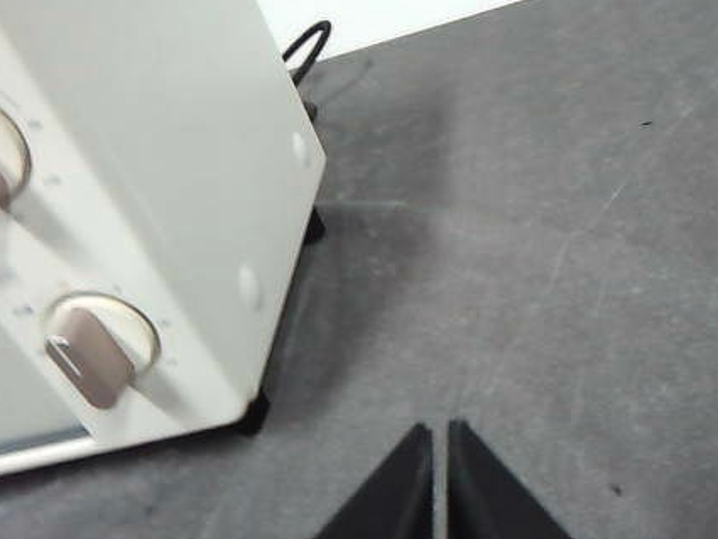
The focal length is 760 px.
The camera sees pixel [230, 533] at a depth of 29.1 cm.
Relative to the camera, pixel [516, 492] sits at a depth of 9.5 cm.
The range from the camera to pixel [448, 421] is 29.5 cm.
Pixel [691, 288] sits 30.3 cm from the camera.
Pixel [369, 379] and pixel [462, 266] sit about 8.1 cm from each other.
